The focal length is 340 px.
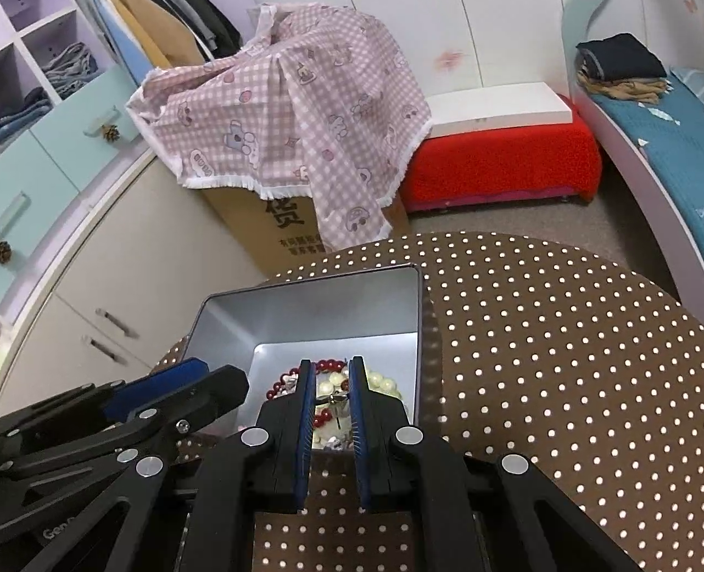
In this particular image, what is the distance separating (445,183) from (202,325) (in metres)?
1.10

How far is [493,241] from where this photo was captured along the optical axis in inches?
9.57

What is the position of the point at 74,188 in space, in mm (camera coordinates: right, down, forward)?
(-691, -253, 616)

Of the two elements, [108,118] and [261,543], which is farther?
[108,118]

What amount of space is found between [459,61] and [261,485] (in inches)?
56.95

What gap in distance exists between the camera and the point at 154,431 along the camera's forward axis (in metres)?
0.09

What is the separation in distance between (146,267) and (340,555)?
80.4 cm

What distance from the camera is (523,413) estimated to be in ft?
0.53

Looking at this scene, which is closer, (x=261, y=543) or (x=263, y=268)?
(x=261, y=543)

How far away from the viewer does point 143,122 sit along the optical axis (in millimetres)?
697

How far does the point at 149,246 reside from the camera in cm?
74.8

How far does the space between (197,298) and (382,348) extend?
817 millimetres

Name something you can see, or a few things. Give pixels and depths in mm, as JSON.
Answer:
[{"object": "small earring", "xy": [335, 399], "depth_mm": 191}]

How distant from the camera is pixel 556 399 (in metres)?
0.16

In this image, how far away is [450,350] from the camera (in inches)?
8.03

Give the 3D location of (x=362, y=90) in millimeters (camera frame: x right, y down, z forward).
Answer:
(34, -509, 784)

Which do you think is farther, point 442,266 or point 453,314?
point 442,266

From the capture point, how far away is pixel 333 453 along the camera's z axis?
124mm
